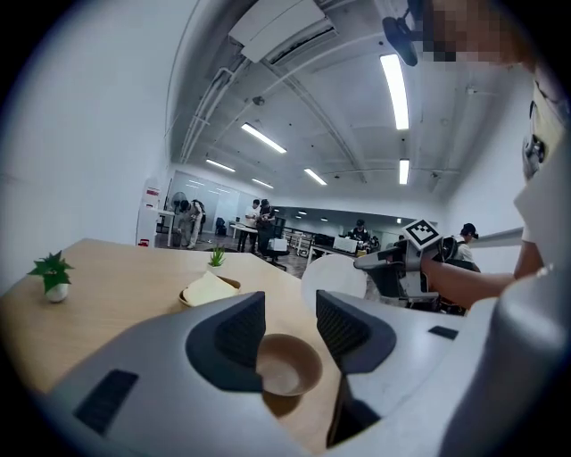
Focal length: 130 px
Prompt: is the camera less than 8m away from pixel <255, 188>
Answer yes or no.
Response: yes

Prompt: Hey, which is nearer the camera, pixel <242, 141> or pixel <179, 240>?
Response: pixel <179, 240>

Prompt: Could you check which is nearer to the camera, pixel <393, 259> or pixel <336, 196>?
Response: pixel <393, 259>

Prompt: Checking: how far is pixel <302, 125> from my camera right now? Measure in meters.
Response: 2.89

